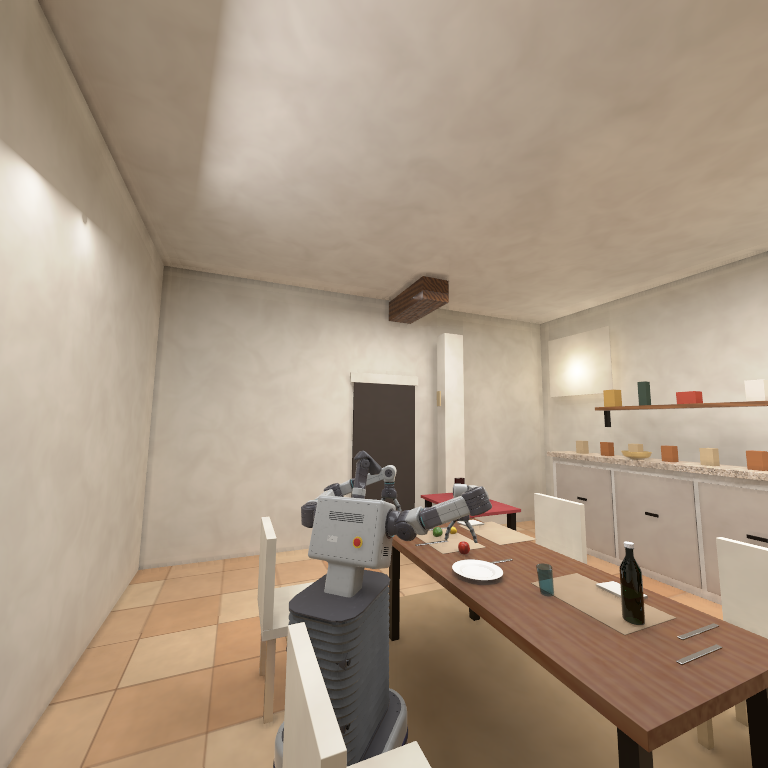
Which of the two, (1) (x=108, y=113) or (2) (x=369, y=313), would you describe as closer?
(1) (x=108, y=113)

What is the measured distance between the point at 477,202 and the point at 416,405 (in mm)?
2841

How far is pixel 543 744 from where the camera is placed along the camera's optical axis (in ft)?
5.452

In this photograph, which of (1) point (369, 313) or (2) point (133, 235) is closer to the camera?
(2) point (133, 235)

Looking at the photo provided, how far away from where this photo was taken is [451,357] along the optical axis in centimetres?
477.9

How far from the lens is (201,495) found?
3.855 metres

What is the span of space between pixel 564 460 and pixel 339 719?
13.437ft

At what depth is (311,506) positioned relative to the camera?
69.07 inches

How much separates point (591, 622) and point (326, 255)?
351.8cm

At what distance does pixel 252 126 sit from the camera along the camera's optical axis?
6.768ft

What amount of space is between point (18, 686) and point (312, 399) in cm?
316.2

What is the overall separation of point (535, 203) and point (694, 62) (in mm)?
1126

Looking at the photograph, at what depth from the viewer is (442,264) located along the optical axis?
3829mm

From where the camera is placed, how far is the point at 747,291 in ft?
11.744

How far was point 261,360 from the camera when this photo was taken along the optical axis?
4235 mm

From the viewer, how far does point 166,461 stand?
148.05 inches

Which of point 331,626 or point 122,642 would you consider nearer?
point 331,626

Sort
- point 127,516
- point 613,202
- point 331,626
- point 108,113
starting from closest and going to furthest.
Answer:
point 331,626 → point 108,113 → point 613,202 → point 127,516

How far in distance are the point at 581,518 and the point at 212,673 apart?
107.42 inches

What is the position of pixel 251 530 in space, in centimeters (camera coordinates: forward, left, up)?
(401.3, 151.8, -167.9)

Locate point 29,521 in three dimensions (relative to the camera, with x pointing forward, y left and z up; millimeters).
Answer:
(1605, 1625, -630)

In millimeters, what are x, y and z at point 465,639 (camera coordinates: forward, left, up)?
(2463, -573, -1797)

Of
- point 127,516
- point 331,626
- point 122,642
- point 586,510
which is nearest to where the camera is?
point 331,626
